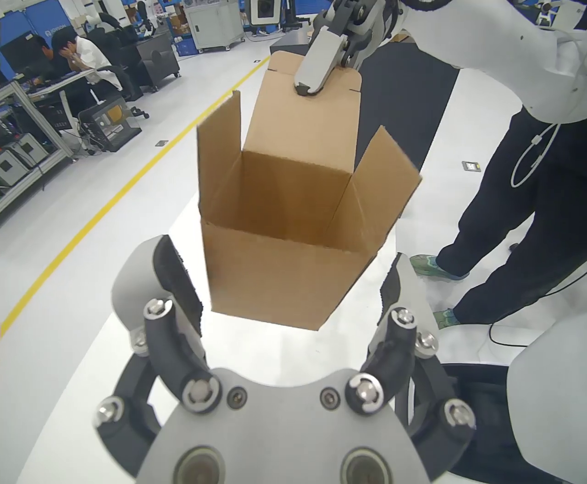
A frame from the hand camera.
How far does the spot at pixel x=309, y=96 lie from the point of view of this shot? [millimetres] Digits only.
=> 167
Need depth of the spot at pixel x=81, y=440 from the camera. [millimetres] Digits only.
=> 341
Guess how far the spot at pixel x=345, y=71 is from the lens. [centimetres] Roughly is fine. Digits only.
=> 18
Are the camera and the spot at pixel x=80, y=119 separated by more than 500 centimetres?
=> nope
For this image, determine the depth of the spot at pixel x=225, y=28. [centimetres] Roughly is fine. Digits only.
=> 439
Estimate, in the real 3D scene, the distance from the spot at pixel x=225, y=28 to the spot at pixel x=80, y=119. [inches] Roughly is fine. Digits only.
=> 162
